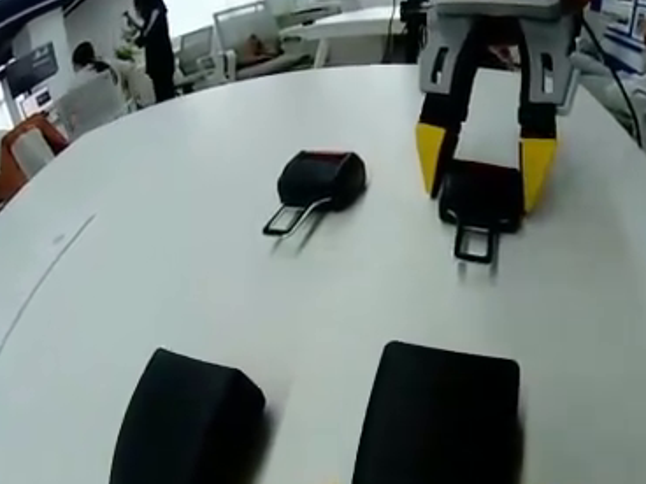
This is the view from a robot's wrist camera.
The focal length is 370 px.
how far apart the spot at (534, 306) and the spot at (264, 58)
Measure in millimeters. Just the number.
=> 2942
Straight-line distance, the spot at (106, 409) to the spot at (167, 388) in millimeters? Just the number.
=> 72
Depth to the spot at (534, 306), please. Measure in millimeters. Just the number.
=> 158
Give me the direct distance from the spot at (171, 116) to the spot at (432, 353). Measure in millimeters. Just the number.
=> 664
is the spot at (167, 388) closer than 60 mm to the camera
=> no
